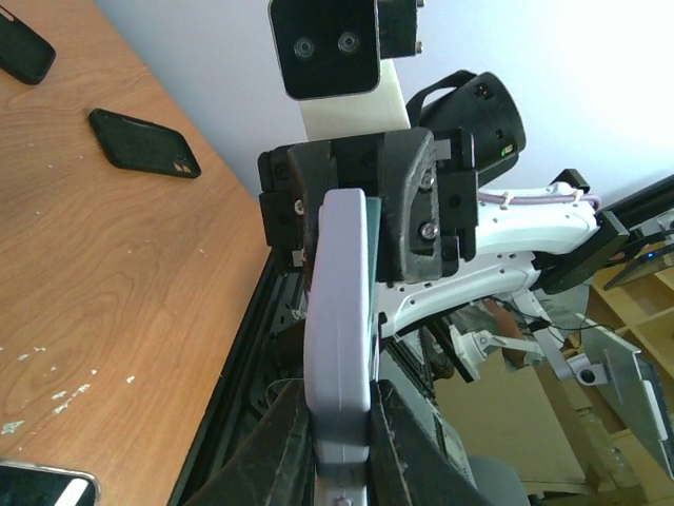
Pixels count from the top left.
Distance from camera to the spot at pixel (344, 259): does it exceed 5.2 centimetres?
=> yes
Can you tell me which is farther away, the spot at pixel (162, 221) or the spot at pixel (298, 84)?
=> the spot at pixel (162, 221)
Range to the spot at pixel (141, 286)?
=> 40.2 centimetres
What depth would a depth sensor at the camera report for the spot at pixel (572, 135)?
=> 68.2 centimetres
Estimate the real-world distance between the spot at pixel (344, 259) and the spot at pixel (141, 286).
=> 36.9 centimetres
